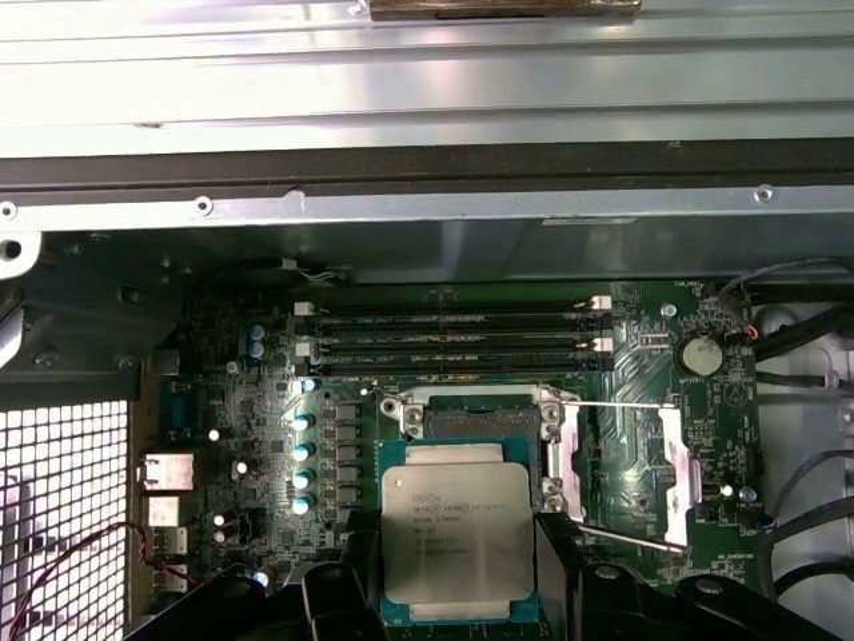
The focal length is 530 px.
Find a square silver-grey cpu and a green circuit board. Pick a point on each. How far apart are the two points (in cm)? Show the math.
Square silver-grey cpu: at (458, 521), depth ~ 14.7 cm
Green circuit board: at (380, 343), depth ~ 27.5 cm
Gap across the image ~ 5.6 cm
Depth gap = 27.5 - 14.7 = 12.8 cm
Total distance = sqrt(gap across the image**2 + depth gap**2) = sqrt(5.6**2 + 12.8**2) = 14.0 cm
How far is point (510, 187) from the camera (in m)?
0.13
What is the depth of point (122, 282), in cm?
18.9
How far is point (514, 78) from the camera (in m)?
0.31
